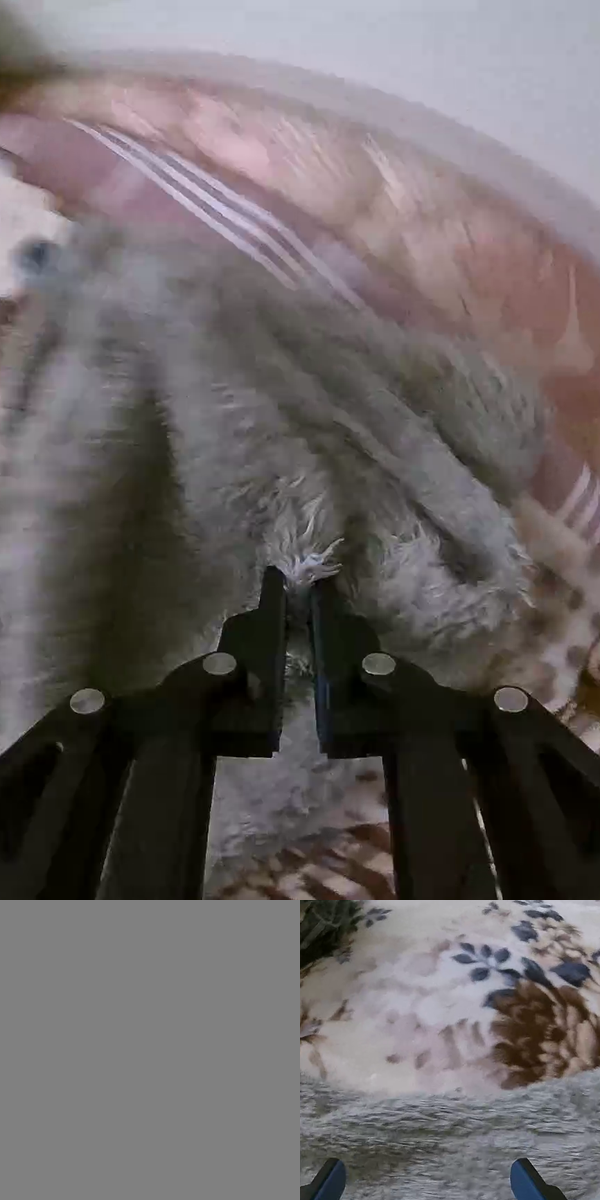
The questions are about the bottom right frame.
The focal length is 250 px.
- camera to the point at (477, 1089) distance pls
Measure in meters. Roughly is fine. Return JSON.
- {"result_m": 0.20}
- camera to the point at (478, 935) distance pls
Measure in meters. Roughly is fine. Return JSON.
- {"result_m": 0.28}
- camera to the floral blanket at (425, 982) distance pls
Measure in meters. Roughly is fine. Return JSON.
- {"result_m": 0.26}
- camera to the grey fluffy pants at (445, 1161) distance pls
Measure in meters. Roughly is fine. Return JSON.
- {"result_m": 0.16}
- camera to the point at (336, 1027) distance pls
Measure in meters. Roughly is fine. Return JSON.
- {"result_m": 0.25}
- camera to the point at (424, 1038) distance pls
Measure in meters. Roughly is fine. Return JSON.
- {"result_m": 0.23}
